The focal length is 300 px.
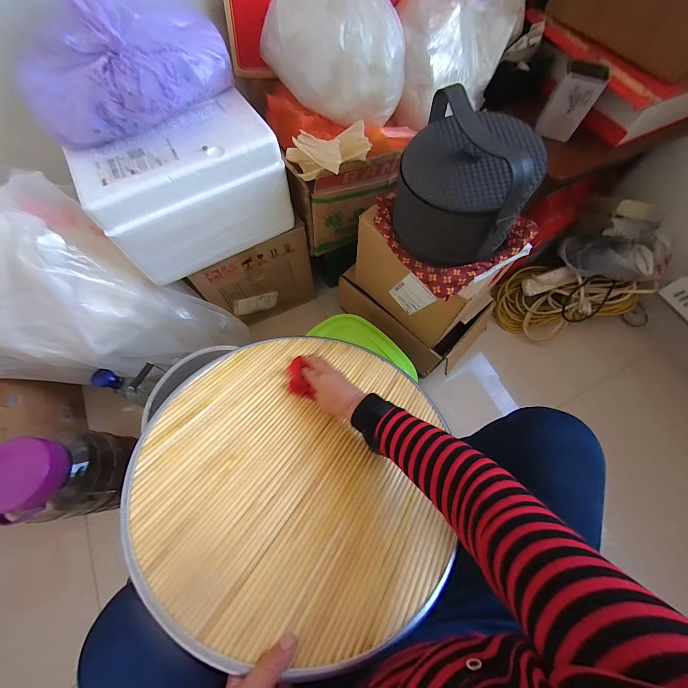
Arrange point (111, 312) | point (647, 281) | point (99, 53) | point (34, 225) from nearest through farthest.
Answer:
point (99, 53) < point (34, 225) < point (111, 312) < point (647, 281)

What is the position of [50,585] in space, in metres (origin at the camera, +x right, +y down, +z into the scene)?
(-0.791, 0.651, 0.801)

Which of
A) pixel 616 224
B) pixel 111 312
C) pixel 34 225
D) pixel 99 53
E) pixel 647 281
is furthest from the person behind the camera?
pixel 647 281

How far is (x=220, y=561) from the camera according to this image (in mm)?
389

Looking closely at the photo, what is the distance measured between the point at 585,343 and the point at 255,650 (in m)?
1.239

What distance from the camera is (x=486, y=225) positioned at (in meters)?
0.449

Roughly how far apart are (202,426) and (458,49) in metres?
0.852

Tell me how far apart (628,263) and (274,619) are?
46.77 inches

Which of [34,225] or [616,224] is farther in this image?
[616,224]

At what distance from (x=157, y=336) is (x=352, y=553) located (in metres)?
0.641

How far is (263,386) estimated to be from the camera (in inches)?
23.06

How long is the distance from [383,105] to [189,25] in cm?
35.2

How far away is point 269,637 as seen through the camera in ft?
1.132

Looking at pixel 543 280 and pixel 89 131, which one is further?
pixel 543 280

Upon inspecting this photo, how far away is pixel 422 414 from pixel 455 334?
0.970 ft

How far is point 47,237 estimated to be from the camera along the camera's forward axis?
1.604ft

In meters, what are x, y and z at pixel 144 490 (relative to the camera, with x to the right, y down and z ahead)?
(-0.286, 0.210, 0.427)

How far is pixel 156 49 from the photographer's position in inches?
18.08

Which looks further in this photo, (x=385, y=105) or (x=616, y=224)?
(x=616, y=224)

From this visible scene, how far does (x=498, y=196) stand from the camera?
42.7 cm

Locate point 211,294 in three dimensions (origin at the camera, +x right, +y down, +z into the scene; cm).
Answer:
(-34.4, -12.8, 77.0)

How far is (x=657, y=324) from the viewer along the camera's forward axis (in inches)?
37.26

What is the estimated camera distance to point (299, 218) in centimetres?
71.9
